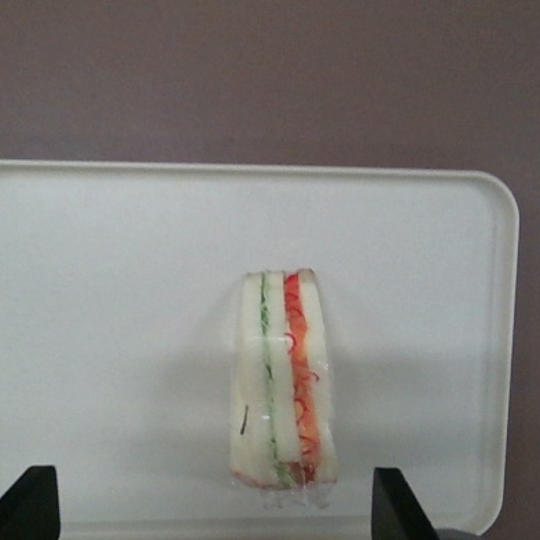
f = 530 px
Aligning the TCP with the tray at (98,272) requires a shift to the left.
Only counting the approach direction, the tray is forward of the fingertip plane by 203 mm.
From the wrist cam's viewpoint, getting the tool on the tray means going up.
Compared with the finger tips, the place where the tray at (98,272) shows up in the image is higher.
